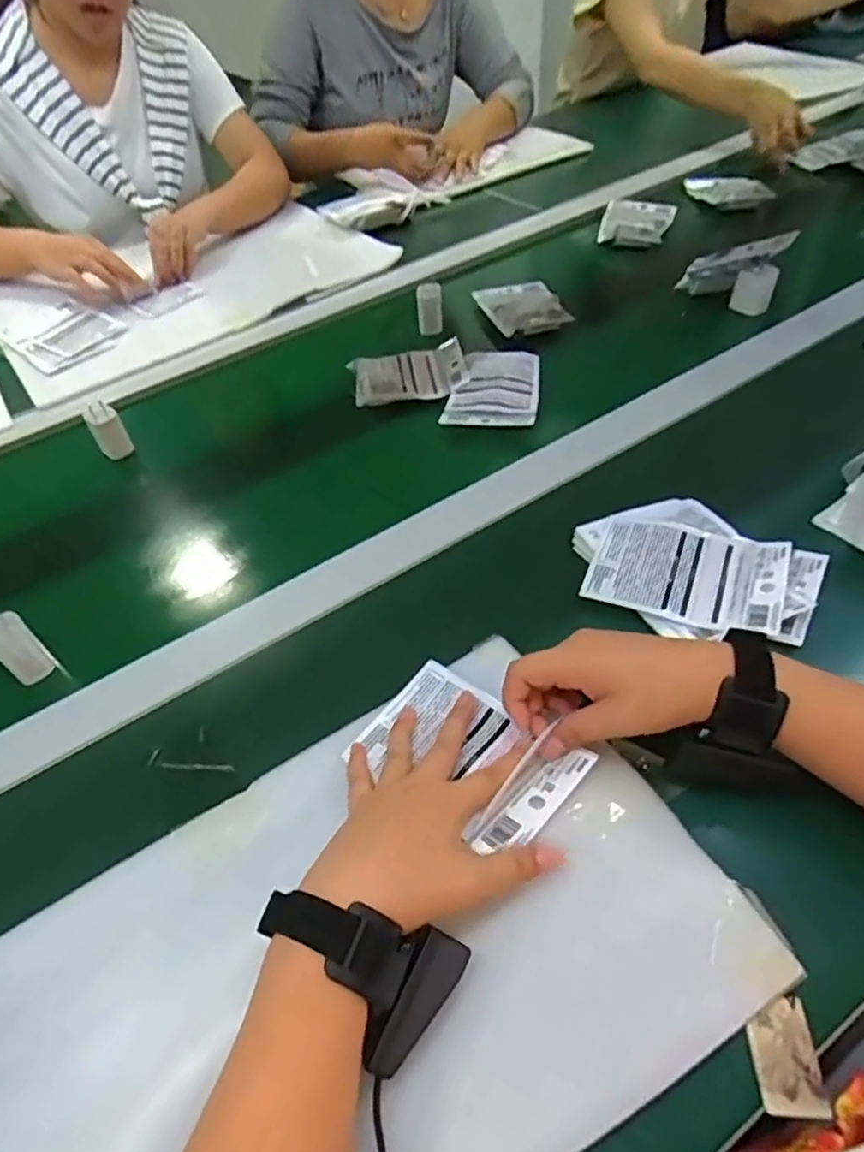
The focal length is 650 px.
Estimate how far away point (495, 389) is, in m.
0.701
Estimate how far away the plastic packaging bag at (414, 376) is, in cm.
74.8
